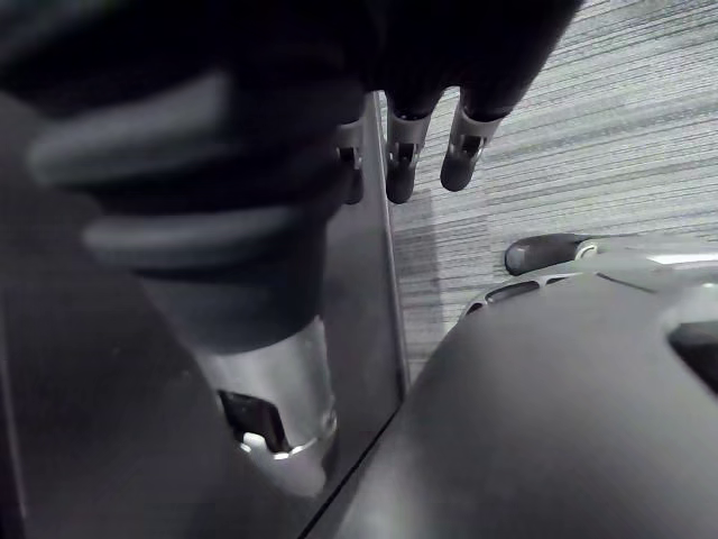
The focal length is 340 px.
Can you tell how far the striped grey floor near (583,135) is from the camera?
=> 50.8 centimetres.
Can you tell how far the surface at (572,156) is from the camera?
=> 51.4 centimetres.
Can you tell how far the surface at (589,509) is from the camera?
=> 6.4 centimetres.
Can you tell how far the surface at (62,511) is from the camera?
=> 10.2 centimetres.
Can you tell how far the surface at (652,143) is from the camera?
=> 47.3 centimetres.
Can you tell how far the surface at (309,319) is from the camera?
=> 6.6 centimetres.
Need depth of the surface at (173,323) from the camera.
=> 6.1 centimetres.
Could you tell me how far apart the striped grey floor near (583,135) and the surface at (62,511) really are?
=> 66.3 centimetres.
